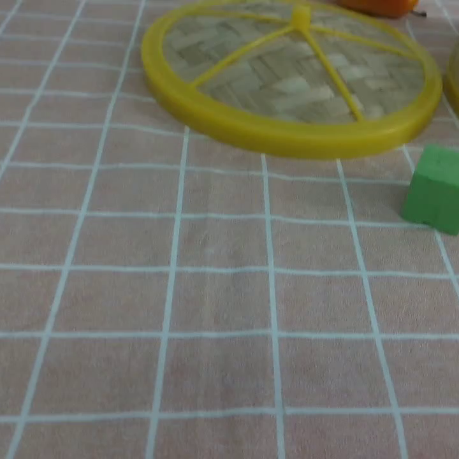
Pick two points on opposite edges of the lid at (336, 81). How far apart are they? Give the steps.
Real size ≈ 21.3 cm
Edge pixels: (144, 66), (441, 90)
Size in pixels = sqrt((441 - 144)^2 + (90 - 66)^2) = 298 px
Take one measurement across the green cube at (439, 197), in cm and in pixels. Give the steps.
Real size ≈ 4.5 cm
Edge pixels: (430, 226), (455, 151)
Size in pixels = sqrt((455 - 430)^2 + (226 - 151)^2) = 79 px
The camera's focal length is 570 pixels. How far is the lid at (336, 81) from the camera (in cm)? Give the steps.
Depth = focal length * real size / size in pixels = 570 * 21.3 / 298 = 40.7 cm
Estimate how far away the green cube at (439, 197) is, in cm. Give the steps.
Depth = focal length * real size / size in pixels = 570 * 4.5 / 79 = 32.5 cm
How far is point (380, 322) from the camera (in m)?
0.28
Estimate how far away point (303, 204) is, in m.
0.33
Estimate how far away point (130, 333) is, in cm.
25.2
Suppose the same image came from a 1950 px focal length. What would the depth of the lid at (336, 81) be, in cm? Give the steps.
Depth = focal length * real size / size in pixels = 1950 * 21.3 / 298 = 139.4 cm
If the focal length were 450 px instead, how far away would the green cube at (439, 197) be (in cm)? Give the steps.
Depth = focal length * real size / size in pixels = 450 * 4.5 / 79 = 25.6 cm
